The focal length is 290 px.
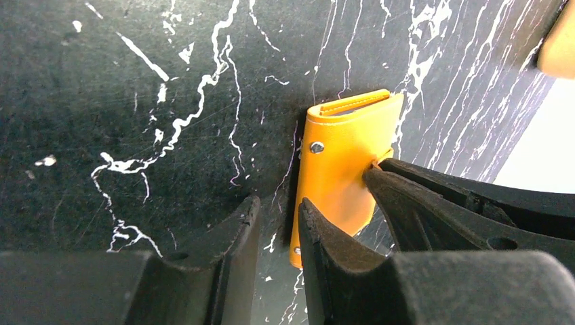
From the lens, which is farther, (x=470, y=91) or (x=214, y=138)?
(x=470, y=91)

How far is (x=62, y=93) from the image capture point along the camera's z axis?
7.9 centimetres

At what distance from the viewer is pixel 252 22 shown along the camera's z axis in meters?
0.10

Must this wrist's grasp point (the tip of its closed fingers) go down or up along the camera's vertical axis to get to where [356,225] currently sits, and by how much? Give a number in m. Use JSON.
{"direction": "down", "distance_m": 0.024}

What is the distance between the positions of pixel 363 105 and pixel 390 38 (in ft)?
0.12

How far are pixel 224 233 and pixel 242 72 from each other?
6.0 centimetres

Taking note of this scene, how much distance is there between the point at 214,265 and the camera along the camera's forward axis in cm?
6.0

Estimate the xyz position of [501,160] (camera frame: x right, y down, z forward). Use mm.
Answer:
(408, -10, 539)

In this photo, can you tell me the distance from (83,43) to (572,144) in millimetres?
725

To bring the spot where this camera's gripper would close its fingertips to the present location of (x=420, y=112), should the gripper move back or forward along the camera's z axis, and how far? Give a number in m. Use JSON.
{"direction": "forward", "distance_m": 0.074}

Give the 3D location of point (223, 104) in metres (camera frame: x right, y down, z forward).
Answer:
(-0.022, -0.023, 0.112)

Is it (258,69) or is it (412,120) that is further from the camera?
(412,120)

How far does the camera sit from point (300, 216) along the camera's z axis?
0.431 feet

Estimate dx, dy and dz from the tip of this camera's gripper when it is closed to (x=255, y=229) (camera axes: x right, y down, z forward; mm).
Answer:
(-10, 13, -12)

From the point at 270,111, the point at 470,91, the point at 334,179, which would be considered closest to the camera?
the point at 270,111

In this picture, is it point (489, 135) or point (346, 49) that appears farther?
point (489, 135)

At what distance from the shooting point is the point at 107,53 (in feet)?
0.27

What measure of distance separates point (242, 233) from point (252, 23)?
0.07 m

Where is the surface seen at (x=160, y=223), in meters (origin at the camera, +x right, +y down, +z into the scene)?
(-0.050, 0.024, 0.120)

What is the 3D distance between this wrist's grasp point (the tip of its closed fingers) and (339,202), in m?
0.05

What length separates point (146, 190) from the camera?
0.11 metres

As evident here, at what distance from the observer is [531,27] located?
29.0 centimetres

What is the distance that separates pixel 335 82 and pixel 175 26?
0.271 feet

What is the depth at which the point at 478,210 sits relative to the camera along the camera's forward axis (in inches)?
5.51

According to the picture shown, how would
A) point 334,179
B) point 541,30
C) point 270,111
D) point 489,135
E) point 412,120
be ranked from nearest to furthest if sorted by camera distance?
point 270,111
point 334,179
point 412,120
point 541,30
point 489,135

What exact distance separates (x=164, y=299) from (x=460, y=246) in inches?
4.83

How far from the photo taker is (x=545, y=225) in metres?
0.12
